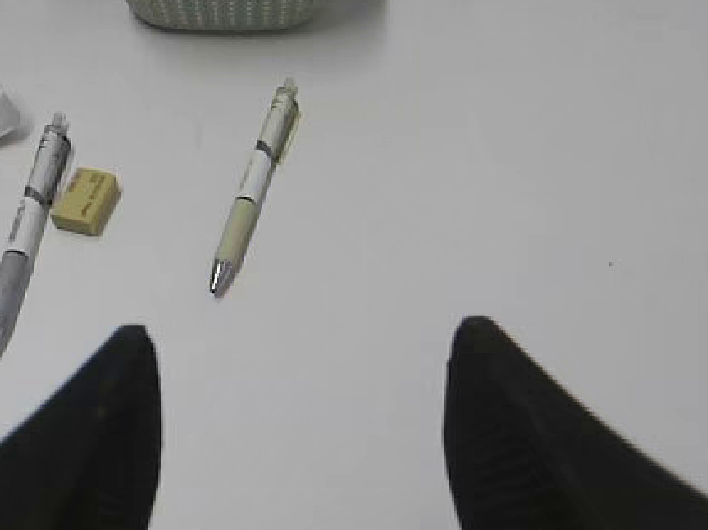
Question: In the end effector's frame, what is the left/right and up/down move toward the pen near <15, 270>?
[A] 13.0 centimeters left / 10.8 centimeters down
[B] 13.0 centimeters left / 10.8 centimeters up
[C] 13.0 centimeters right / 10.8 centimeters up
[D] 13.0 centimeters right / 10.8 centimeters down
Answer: A

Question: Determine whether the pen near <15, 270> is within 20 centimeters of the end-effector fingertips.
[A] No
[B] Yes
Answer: A

